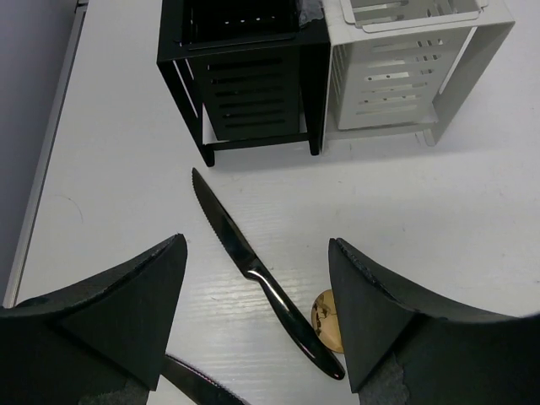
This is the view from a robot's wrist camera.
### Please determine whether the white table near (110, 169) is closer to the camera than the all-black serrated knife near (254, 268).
no

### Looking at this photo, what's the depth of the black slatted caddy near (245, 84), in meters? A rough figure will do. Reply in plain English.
The distance between the lens and the black slatted caddy near (245, 84) is 0.23 m.

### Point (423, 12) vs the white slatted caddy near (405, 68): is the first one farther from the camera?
yes

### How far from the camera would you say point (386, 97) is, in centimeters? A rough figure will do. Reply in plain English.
The distance between the lens and point (386, 97) is 26 cm.

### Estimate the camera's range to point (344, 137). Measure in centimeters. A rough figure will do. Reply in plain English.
In this image, the depth of point (344, 137) is roughly 32 cm.

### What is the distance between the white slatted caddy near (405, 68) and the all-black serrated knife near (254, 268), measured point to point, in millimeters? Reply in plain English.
The distance of the white slatted caddy near (405, 68) from the all-black serrated knife near (254, 268) is about 188 mm.

